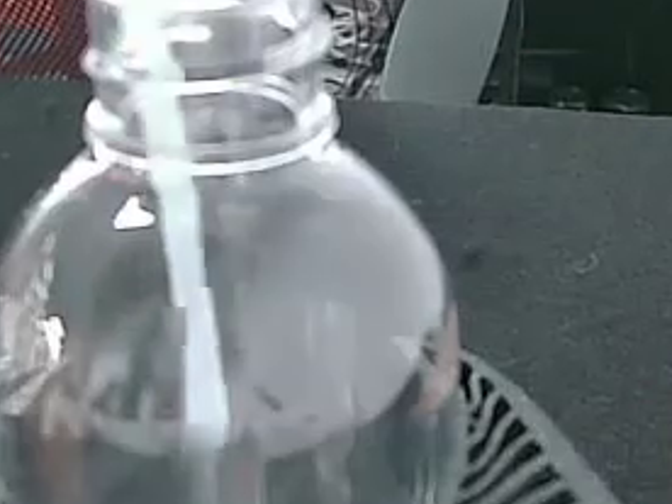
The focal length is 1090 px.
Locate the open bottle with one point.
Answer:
(227,290)

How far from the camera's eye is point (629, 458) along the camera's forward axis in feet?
1.065

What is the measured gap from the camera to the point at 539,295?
38.0 cm

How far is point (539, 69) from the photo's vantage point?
5.673 feet

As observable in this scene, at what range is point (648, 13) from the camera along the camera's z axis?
161.7 centimetres

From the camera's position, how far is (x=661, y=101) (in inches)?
66.74
